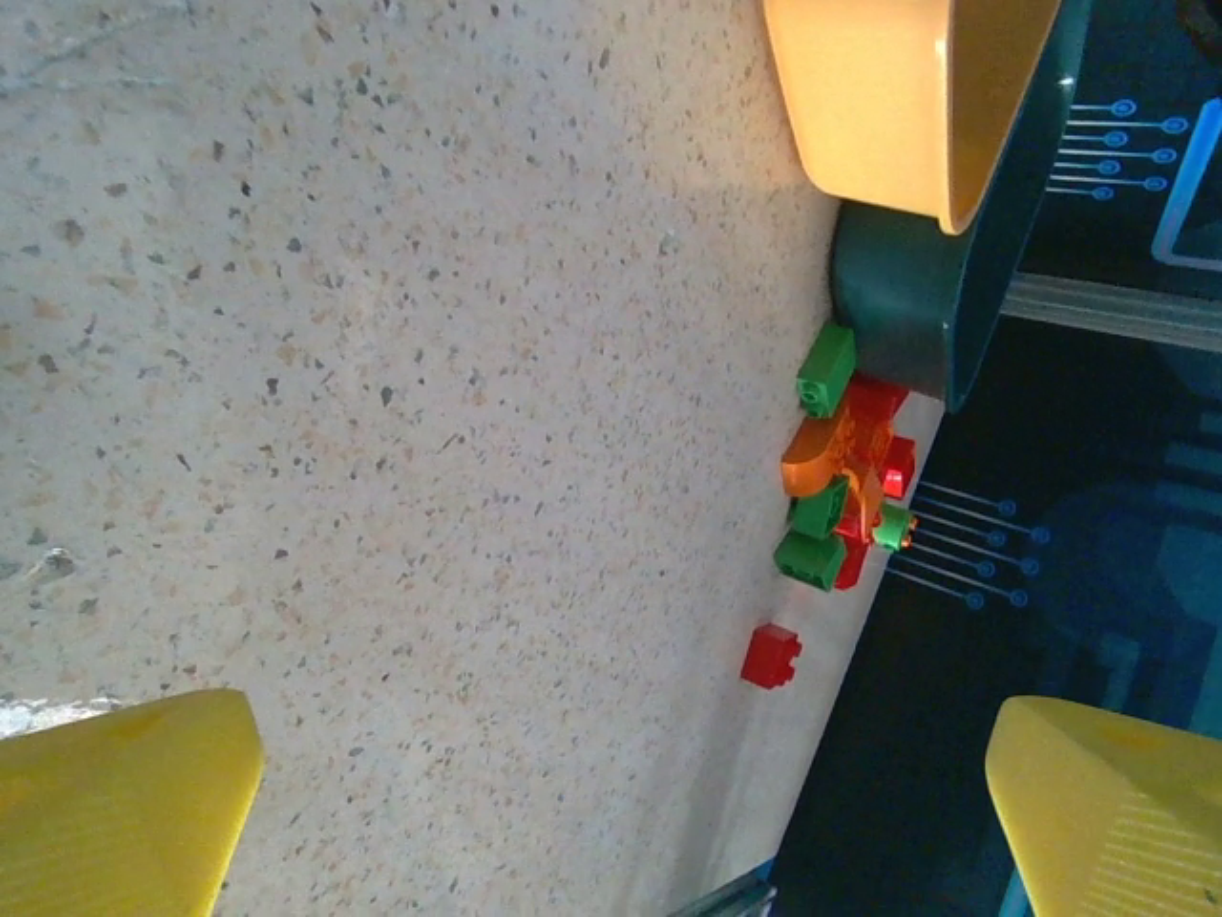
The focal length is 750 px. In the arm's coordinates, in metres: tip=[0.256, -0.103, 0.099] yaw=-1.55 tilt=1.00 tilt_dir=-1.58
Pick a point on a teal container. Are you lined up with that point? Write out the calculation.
Teal container: at (919, 295)
Spot straight below the gripper: (214, 517)
Gap right in the image ≈ 0.305 m
Gap up in the image ≈ -0.025 m, after correcting for the viewing angle (in raw pixels, the point is above the landing spot)
Image right, in the arm's axes = (cos(yaw), sin(yaw)) = (cos(-1.55), sin(-1.55)) = (0.021, -1.000)
Image up, in the arm's axes = (-sin(yaw), cos(yaw)) = (1.000, 0.021)
Move = gap right × image right + gap up × image up = 0.305 × (0.021, -1.000) + (-0.025) × (1.000, 0.021) = (-0.019, -0.306) m
New position = tip + move = (0.256, -0.103) + (-0.019, -0.306) = (0.237, -0.409) m
Distance to move = √((-0.019)² + (-0.306)²) = 0.307 m
Lined up (within 0.02 m)? 0.307 ≥ 0.02, so no
